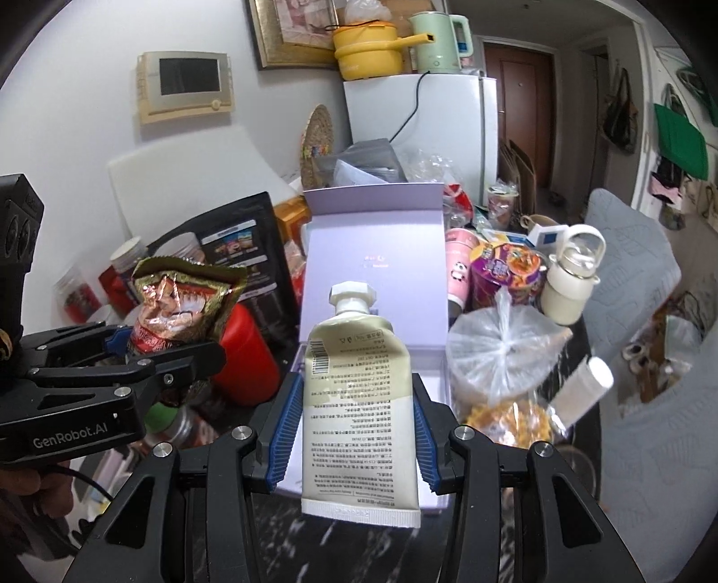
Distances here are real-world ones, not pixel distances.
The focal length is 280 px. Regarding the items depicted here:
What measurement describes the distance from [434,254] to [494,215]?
0.394 metres

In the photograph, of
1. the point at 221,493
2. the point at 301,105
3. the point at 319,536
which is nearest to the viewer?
the point at 221,493

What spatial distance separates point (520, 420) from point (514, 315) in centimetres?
14.0

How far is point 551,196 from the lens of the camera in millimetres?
2540

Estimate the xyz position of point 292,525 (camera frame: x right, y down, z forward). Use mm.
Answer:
(-76, 278, 262)

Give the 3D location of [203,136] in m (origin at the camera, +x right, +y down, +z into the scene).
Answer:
(-0.303, -0.345, 0.422)

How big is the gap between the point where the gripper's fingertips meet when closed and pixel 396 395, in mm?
36

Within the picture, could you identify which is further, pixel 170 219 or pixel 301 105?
pixel 301 105

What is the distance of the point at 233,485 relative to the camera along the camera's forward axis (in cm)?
5.4

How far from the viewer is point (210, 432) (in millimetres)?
328

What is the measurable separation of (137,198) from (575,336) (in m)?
0.823

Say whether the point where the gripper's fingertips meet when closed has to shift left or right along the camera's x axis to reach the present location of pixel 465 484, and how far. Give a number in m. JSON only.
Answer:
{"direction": "right", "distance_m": 0.028}

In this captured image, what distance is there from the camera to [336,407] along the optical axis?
0.335 feet

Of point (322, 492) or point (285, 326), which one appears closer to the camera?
point (322, 492)

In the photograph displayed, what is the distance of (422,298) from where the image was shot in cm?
39.1

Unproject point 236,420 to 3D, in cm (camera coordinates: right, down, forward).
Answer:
(-18.6, 18.3, 38.6)

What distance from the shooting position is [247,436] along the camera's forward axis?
0.074 m

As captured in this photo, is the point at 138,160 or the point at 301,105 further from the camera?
the point at 301,105

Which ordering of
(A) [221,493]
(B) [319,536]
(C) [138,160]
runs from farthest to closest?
1. (C) [138,160]
2. (B) [319,536]
3. (A) [221,493]

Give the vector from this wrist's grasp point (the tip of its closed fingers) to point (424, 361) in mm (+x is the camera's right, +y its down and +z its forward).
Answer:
(105, 45, 267)

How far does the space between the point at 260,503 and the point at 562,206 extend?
3.583 meters

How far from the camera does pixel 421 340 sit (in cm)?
37.9

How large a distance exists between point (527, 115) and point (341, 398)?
387.3 cm

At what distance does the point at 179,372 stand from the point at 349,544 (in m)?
0.298

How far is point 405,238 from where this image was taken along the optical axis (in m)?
0.415

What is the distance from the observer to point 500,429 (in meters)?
0.276

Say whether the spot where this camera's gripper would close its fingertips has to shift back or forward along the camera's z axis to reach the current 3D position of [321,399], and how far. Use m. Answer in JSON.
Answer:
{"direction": "back", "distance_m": 0.023}
